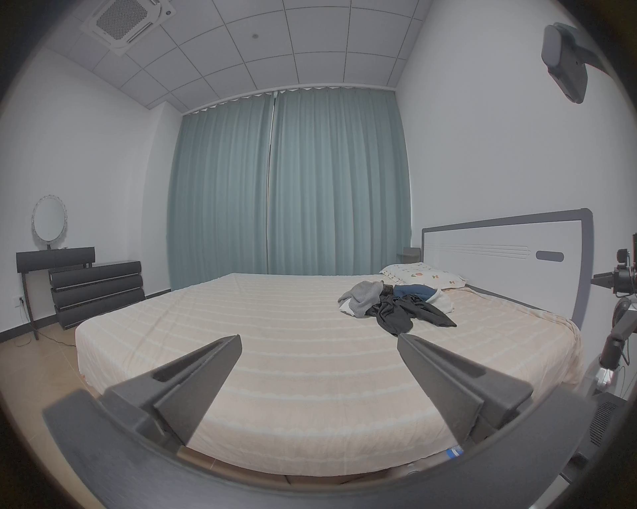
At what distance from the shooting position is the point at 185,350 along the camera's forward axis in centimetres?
39.0

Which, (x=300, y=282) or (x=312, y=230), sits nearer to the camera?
(x=300, y=282)

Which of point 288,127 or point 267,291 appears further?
point 288,127

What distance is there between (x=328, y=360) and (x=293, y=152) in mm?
2115

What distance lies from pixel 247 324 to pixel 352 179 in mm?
1830

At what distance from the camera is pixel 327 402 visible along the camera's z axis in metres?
0.276

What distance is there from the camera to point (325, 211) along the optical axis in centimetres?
190.1

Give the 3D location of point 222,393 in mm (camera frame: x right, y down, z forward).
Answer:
(-202, 296, 270)

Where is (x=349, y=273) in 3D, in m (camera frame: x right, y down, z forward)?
(0.361, 0.225, 1.926)

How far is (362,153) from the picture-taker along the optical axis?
184.1 cm

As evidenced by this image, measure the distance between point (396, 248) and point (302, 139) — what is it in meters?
1.736

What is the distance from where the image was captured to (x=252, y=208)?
193.4 cm

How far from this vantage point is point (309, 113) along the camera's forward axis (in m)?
1.837

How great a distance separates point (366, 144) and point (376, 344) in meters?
2.142

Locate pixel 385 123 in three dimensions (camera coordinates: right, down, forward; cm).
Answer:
(87.7, -168.7, 179.7)

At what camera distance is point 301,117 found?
1.844 metres

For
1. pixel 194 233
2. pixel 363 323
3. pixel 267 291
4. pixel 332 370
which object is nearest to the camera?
pixel 332 370

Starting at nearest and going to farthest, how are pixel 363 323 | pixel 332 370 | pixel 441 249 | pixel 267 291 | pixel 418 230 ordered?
1. pixel 332 370
2. pixel 363 323
3. pixel 267 291
4. pixel 441 249
5. pixel 418 230

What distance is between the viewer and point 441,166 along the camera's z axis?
119.6cm

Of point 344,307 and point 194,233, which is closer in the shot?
point 344,307

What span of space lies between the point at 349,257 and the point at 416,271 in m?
0.864

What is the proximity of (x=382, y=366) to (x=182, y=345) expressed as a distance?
58.9 centimetres

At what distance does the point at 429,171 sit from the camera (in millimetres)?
1394
